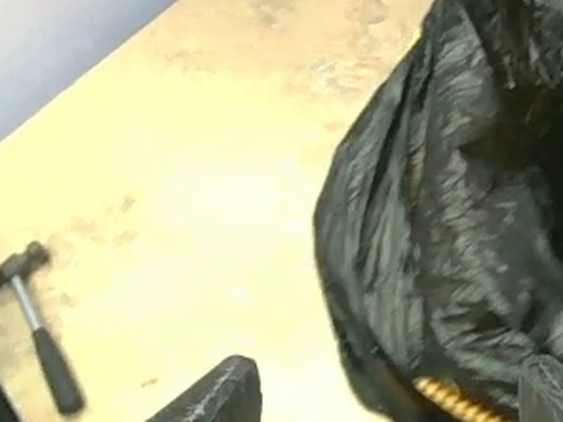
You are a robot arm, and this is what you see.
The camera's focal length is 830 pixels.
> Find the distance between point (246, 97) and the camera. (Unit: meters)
0.746 meters
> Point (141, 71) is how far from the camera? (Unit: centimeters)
82.3 centimeters
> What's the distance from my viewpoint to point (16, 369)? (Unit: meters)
0.666 meters
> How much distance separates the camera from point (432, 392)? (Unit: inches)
7.6 inches
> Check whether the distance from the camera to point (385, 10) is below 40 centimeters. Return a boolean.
False
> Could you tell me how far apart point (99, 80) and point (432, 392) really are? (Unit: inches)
27.5 inches
